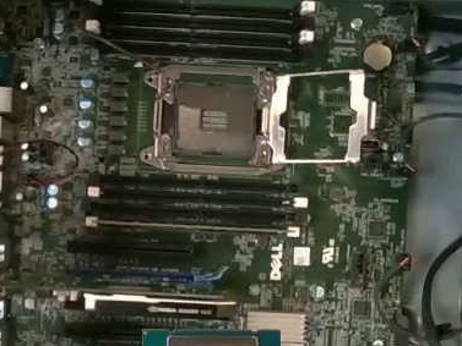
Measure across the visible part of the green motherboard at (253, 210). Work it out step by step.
Actual span ≈ 28.7 cm
Edge pixels: (10, 204), (404, 215)
Span in pixels = √((404 - 10)² + (215 - 204)²) = 394 px
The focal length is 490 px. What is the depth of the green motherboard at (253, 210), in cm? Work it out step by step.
Depth = focal length × actual span / span in pixels = 490 × 28.7 / 394 = 35.7 cm
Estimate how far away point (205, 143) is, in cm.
34.7
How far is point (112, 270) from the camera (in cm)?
34.9
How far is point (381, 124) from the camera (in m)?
0.35
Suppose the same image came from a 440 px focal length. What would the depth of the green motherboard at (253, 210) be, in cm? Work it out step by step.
Depth = focal length × actual span / span in pixels = 440 × 28.7 / 394 = 32.1 cm
